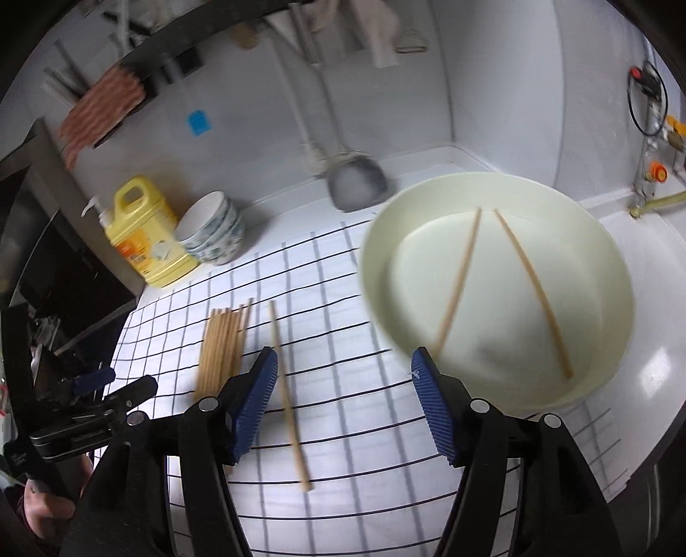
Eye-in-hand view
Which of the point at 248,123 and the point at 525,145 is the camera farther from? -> point at 248,123
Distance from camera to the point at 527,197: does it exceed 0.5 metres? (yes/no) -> No
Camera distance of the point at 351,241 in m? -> 0.366
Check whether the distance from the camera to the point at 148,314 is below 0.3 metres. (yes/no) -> No
